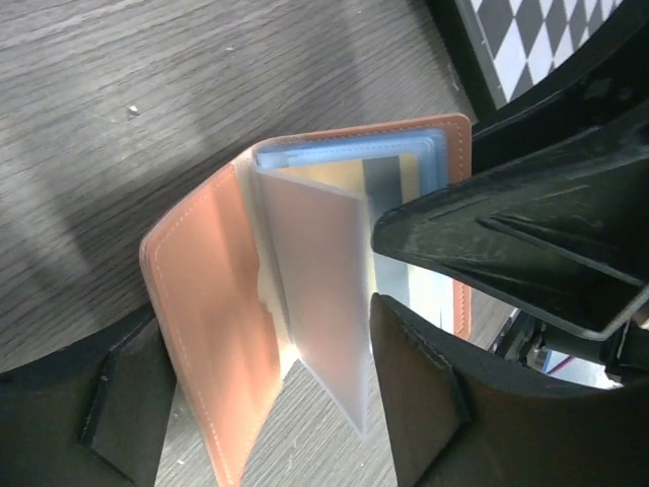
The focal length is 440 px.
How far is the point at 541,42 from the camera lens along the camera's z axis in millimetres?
314

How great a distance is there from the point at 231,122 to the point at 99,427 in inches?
4.63

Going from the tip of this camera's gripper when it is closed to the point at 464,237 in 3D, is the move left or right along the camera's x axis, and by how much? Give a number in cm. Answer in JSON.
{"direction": "right", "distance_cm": 6.1}

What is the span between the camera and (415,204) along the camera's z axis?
143mm

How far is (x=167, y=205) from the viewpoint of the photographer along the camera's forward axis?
0.488 ft

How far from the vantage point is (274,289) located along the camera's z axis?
174 millimetres

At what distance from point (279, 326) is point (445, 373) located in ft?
0.347

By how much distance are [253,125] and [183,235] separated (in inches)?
2.74

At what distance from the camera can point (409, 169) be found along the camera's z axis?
0.153 meters

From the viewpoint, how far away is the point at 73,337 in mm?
131

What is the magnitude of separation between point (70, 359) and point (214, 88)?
10.8 cm

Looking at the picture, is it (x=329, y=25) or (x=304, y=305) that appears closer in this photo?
(x=304, y=305)

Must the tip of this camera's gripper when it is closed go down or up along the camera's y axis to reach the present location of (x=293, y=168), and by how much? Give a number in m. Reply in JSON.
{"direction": "up", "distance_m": 0.045}

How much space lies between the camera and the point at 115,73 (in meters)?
0.128

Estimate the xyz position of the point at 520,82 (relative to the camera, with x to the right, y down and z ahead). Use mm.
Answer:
(129, -107, 302)

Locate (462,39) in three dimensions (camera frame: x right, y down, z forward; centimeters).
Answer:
(7.6, -11.3, 24.8)

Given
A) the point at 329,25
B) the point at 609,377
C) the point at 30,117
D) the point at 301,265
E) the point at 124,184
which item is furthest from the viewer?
the point at 609,377

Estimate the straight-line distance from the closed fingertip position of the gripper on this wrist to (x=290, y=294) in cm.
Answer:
2.4

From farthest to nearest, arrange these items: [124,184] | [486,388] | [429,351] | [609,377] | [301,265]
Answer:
[609,377] → [301,265] → [124,184] → [429,351] → [486,388]

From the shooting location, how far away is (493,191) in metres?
0.133

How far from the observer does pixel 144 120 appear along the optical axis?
5.40 inches

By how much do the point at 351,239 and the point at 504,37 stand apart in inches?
8.33

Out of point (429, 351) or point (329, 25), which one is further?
point (329, 25)

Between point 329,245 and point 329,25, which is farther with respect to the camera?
point 329,25

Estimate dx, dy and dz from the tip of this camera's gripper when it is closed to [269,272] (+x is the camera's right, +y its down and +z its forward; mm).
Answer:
(-5, -7, 21)

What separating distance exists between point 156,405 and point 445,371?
0.075m

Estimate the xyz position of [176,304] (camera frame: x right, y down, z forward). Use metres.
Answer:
(-0.040, 0.017, 0.115)
